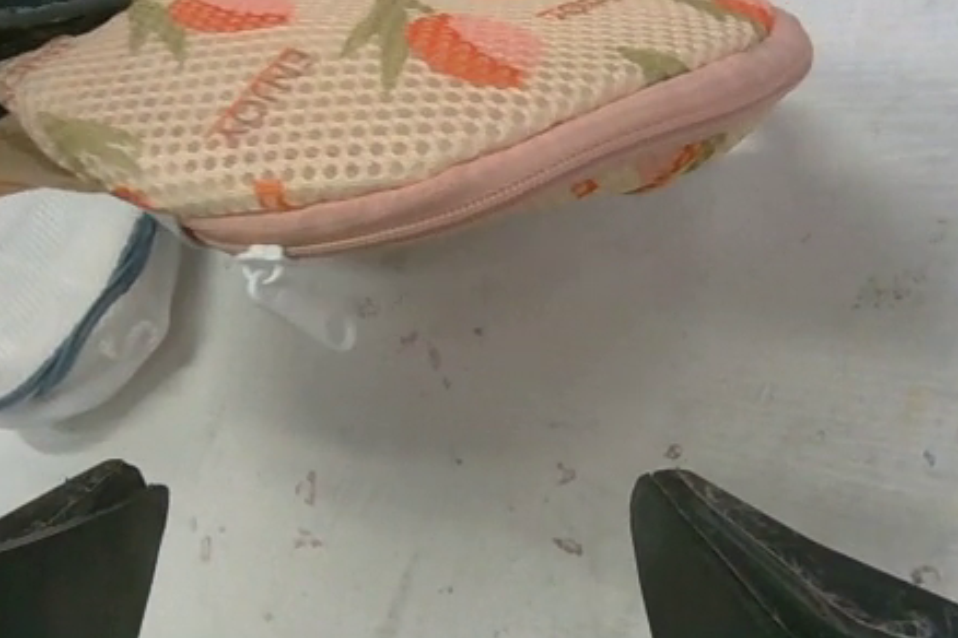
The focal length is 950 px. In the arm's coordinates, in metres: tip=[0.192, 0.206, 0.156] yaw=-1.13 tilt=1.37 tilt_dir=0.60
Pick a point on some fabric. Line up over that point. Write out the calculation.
Fabric: at (311, 71)
Where the gripper would land: (742, 631)
Gap right in the image ≈ 0.003 m
Gap up in the image ≈ 0.064 m
Image right, in the arm's axes = (cos(yaw), sin(yaw)) = (cos(-1.13), sin(-1.13)) = (0.427, -0.904)
Image up, in the arm's axes = (-sin(yaw), cos(yaw)) = (0.904, 0.427)
Move = gap right · image right + gap up · image up = 0.003 · (0.427, -0.904) + 0.064 · (0.904, 0.427) = (0.059, 0.025) m
Target = tip + move = (0.192, 0.206) + (0.059, 0.025) = (0.251, 0.231) m
Distance to move = √(0.059² + 0.025²) = 0.064 m
Lined up already (within 0.02 m)? 0.064 ≥ 0.02, so no
